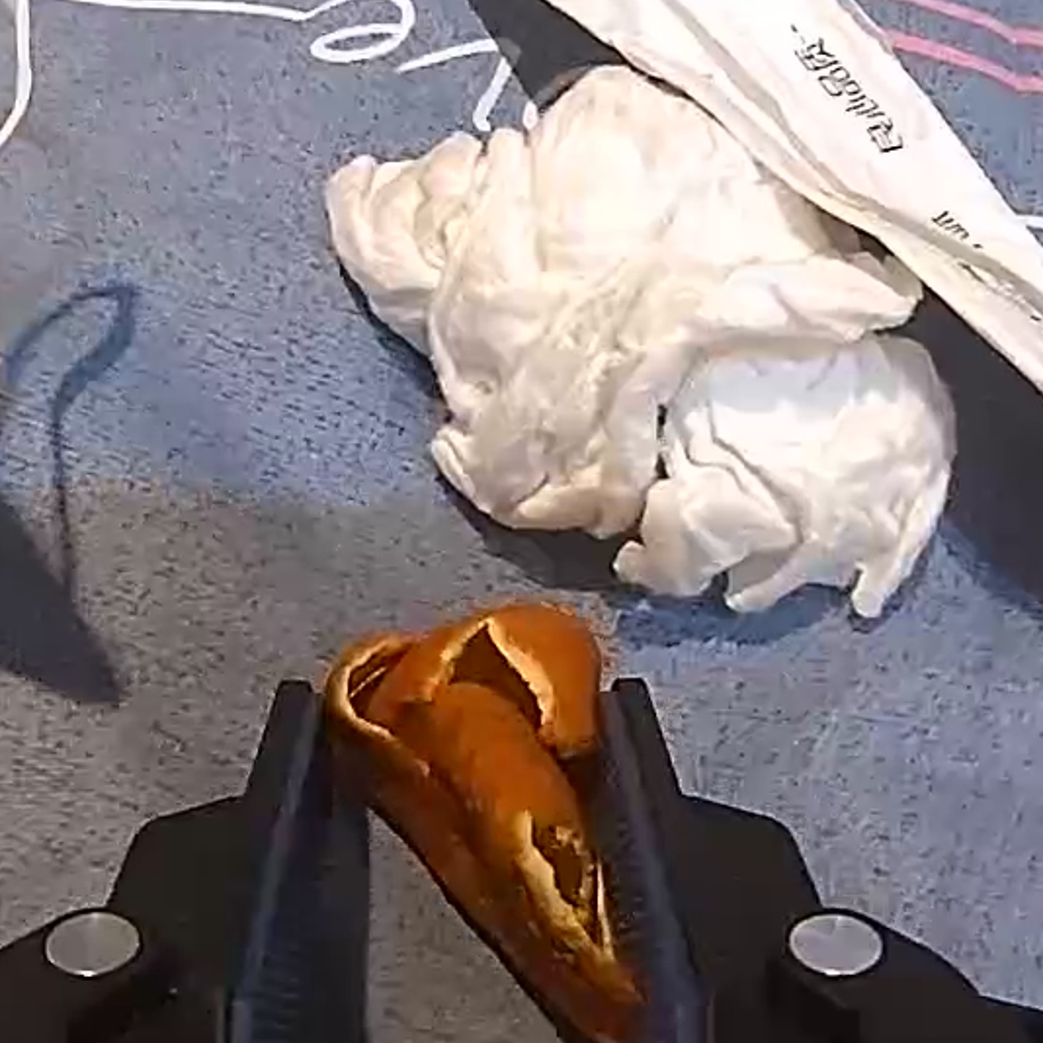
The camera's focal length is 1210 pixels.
[request] Find the true width of the white tissue near (653, 338). [inches] Tell me briefly.
[reply] The white tissue near (653, 338): about 2.3in.
[request] Longest visible extent of the white tissue near (653, 338)? [inches] Tell me briefly.
[reply] Somewhere around 3.6in.
[request] What depth would a depth sensor at the camera report for the white tissue near (653, 338)? [inches] Answer in a sentence.
[reply] The white tissue near (653, 338) sits about 5.7in away.
